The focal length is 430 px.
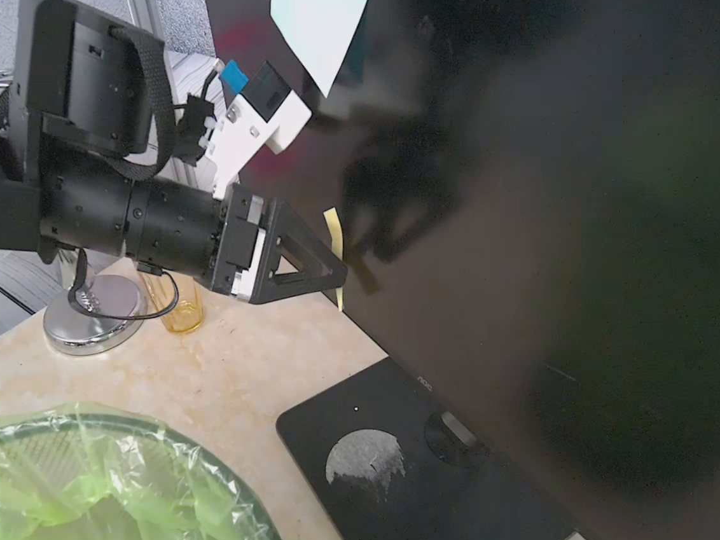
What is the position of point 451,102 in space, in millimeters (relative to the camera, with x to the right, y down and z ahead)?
(39, -69, 217)

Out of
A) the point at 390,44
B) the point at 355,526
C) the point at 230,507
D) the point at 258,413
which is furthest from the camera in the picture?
the point at 258,413

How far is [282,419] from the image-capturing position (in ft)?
1.514

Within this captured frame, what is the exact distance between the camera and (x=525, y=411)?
24.5 centimetres

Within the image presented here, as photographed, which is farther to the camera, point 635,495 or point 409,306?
point 409,306

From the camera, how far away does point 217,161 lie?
279mm

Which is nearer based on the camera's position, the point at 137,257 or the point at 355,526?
the point at 137,257

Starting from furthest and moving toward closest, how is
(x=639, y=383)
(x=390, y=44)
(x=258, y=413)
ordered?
1. (x=258, y=413)
2. (x=390, y=44)
3. (x=639, y=383)

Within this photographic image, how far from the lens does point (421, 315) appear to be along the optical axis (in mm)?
284

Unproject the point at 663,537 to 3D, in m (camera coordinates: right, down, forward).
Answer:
(0.132, 0.111, 0.200)

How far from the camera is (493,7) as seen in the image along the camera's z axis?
18.8 cm

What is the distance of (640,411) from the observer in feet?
0.630

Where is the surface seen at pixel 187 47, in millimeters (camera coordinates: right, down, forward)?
(-257, -299, 634)

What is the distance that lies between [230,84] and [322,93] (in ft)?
0.223

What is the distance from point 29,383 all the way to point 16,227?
0.408 m

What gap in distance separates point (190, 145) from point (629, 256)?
237 millimetres

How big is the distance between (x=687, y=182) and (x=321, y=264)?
19.1 cm

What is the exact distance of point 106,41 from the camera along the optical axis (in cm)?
21.1

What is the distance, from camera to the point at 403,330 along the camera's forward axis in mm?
306

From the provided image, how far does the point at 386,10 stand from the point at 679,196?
144 mm

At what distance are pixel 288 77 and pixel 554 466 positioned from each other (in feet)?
0.882

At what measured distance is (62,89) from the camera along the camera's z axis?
205 millimetres

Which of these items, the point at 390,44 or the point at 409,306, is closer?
the point at 390,44
